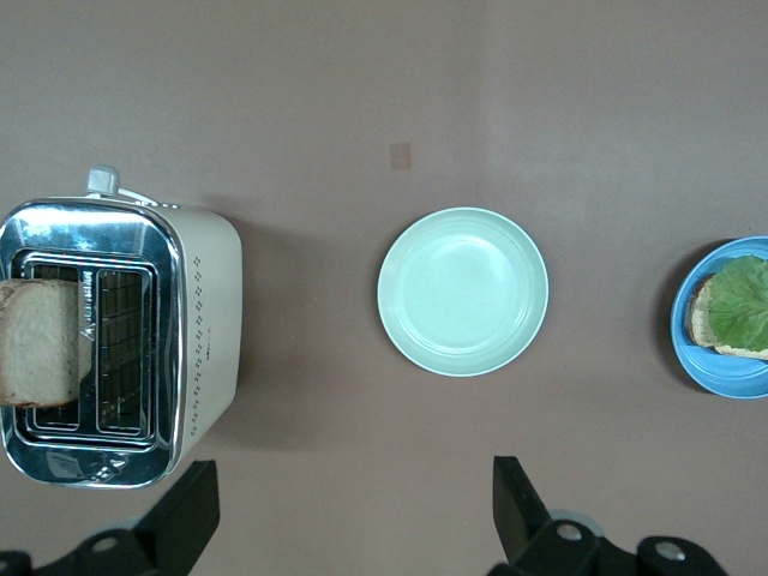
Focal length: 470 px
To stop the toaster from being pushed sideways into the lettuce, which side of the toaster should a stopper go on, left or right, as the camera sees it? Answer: right
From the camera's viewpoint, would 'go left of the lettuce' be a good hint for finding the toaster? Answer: yes
